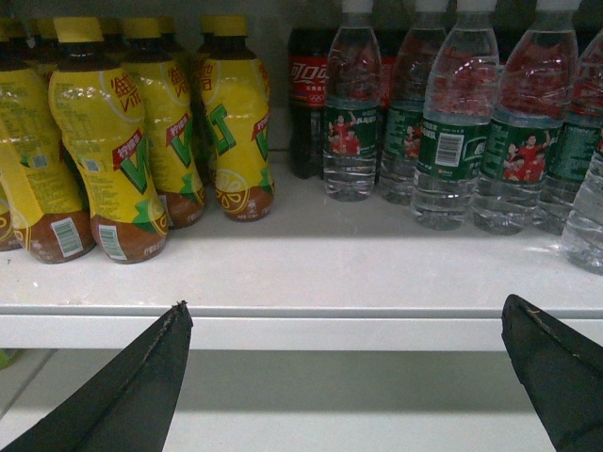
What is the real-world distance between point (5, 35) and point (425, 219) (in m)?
0.411

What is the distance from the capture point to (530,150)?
1.147 feet

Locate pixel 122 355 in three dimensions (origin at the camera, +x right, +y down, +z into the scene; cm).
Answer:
(-3.9, 2.5, 7.8)

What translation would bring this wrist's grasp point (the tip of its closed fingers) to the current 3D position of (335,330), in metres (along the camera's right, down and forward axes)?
(0.012, 0.055, 0.206)

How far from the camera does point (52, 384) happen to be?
0.537m

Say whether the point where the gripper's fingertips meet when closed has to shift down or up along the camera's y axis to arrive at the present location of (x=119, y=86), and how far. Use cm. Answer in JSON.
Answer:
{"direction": "up", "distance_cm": 13.7}

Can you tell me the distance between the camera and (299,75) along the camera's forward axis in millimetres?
458

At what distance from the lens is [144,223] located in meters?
0.342

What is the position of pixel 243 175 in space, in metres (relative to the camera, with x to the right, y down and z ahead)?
(-0.069, -0.063, 0.394)

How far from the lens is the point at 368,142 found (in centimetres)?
43.5

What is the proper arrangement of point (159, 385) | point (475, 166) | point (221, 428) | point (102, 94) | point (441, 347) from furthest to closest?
point (221, 428), point (475, 166), point (441, 347), point (102, 94), point (159, 385)

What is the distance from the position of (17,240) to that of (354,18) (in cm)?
40.8

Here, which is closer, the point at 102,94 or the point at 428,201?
the point at 102,94

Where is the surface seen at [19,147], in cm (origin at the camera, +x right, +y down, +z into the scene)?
(-23.1, -7.1, 29.9)

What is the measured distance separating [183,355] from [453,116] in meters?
0.336

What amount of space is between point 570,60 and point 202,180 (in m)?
0.393

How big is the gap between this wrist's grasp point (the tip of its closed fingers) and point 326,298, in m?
0.221

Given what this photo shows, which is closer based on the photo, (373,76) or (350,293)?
(350,293)

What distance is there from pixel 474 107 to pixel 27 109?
0.374 metres

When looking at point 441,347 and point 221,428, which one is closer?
point 441,347

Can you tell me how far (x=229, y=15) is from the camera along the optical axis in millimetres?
341

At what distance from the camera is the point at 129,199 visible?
1.069 ft

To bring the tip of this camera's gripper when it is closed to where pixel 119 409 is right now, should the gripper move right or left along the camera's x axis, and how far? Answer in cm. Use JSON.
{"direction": "left", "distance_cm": 4.3}

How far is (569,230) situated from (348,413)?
1.136 ft

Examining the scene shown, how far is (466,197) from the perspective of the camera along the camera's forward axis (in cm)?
39.3

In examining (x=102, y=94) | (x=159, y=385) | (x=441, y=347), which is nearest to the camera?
(x=159, y=385)

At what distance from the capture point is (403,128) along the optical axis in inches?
16.66
